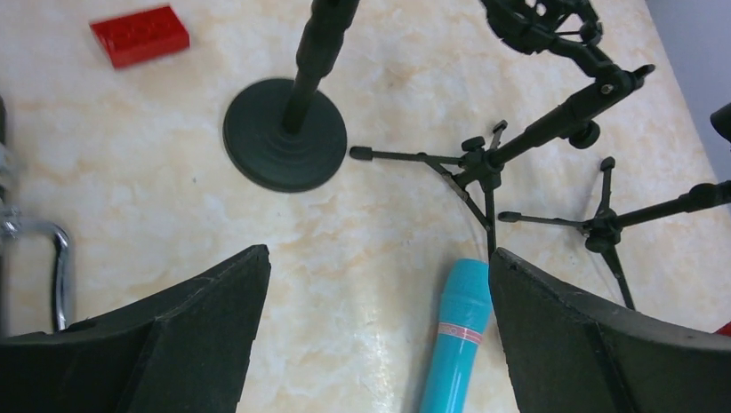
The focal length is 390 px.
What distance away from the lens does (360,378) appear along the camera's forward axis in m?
0.315

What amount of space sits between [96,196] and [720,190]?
1.615 ft

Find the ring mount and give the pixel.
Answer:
[534,14]

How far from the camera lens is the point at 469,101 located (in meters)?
0.450

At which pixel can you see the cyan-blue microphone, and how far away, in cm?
(456, 345), 31.5 cm

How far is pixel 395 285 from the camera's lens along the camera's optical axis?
1.147 feet

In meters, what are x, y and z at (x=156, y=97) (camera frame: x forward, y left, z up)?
(0.325, 0.175, 0.092)

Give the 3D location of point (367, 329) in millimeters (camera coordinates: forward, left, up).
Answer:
(329, -2, -106)

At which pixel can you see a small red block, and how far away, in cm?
(140, 35), 31.3 cm

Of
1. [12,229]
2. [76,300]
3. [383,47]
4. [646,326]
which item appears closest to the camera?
[646,326]

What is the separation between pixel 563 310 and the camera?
0.087 metres

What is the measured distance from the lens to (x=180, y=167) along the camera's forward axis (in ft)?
1.034

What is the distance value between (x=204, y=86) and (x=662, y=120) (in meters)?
0.656

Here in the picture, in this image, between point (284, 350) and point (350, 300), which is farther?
point (350, 300)

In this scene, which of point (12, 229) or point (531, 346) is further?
point (12, 229)

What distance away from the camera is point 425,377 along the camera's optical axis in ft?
1.096

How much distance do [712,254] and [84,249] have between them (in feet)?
2.437

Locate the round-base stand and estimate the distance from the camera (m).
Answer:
[284, 135], 0.333 m

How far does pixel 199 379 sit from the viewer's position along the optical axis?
0.306ft

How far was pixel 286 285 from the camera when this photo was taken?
317 millimetres

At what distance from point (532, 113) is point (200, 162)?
394mm
